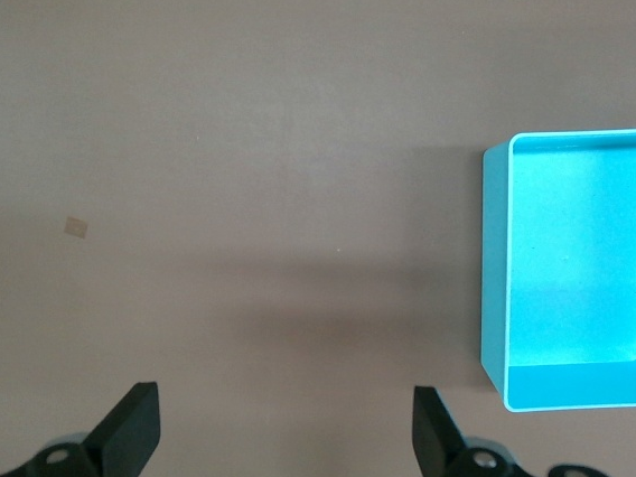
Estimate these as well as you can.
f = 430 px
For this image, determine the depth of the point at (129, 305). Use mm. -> Estimated at 595 millimeters.
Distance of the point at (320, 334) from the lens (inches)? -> It's 23.6 inches away.
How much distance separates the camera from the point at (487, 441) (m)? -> Around 0.617 meters.
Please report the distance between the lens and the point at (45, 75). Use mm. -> Roughly 557 millimeters.
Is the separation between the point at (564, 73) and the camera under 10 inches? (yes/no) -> No
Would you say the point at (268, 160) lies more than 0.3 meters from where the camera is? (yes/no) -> Yes
